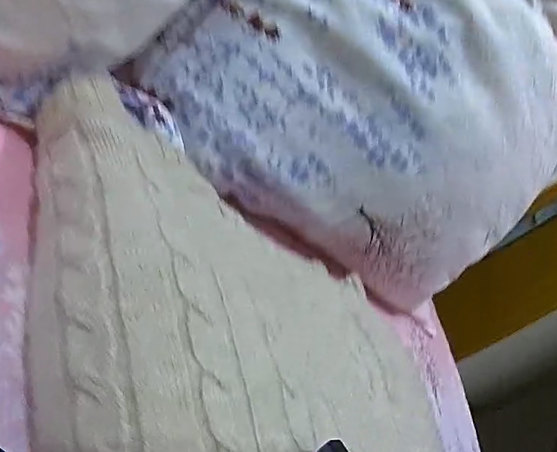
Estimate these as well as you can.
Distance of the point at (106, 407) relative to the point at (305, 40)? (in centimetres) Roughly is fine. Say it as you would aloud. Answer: Twenty-one centimetres
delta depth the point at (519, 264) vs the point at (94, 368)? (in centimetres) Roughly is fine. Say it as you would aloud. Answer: One hundred fifty centimetres
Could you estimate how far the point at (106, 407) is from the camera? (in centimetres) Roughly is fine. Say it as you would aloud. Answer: Nine centimetres
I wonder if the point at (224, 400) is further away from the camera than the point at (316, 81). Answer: No
